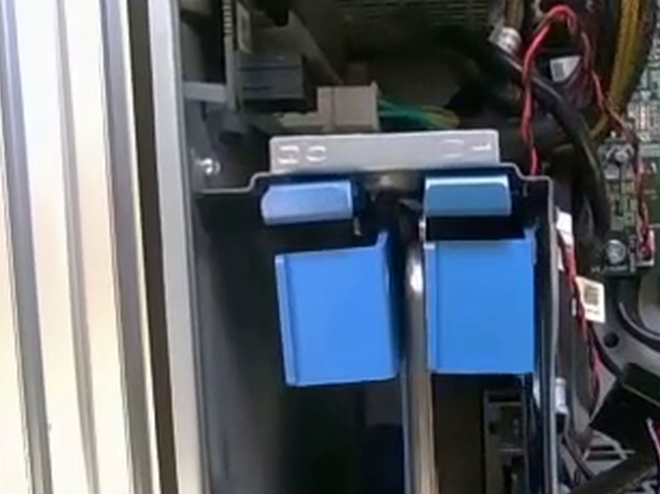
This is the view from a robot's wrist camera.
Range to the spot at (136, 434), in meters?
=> That's 0.341m.
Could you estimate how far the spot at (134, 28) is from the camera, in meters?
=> It's about 0.162m away.
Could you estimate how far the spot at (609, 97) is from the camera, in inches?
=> About 9.3in from the camera.
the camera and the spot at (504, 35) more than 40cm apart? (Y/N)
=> N
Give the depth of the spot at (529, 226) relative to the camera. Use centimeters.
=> Around 16.5cm.
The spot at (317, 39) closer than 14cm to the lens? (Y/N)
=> N
